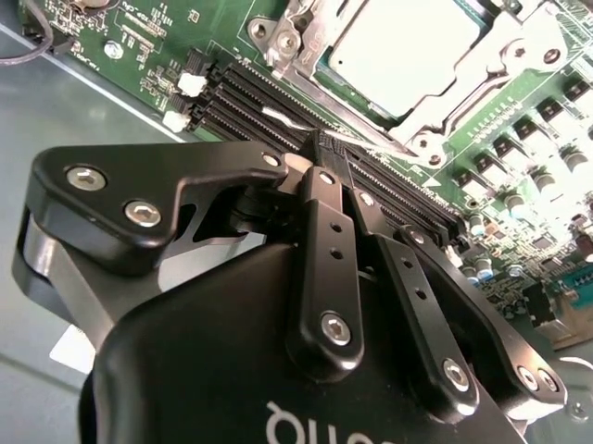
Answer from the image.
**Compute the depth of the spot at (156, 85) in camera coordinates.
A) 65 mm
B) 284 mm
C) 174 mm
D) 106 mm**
C

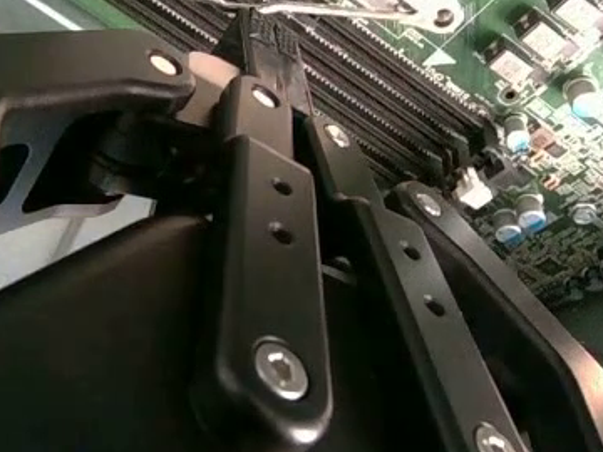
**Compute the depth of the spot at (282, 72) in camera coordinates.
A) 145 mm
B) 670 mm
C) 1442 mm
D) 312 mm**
A

